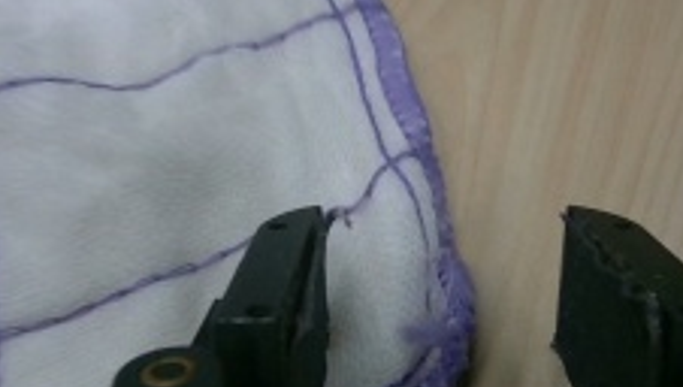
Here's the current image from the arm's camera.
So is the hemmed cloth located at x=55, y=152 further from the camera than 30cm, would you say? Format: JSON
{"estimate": false}
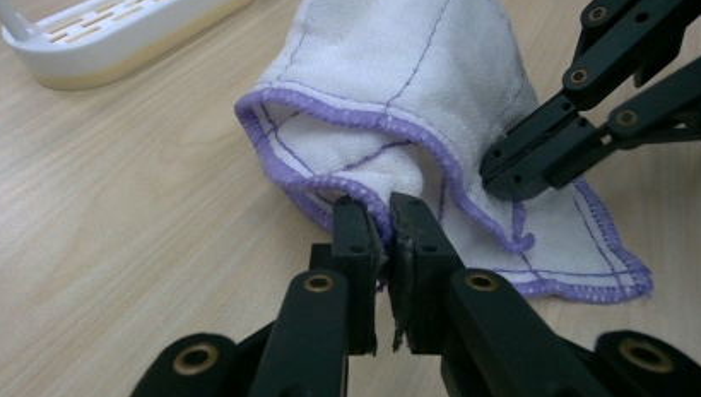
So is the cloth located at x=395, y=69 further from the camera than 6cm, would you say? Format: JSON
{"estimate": true}
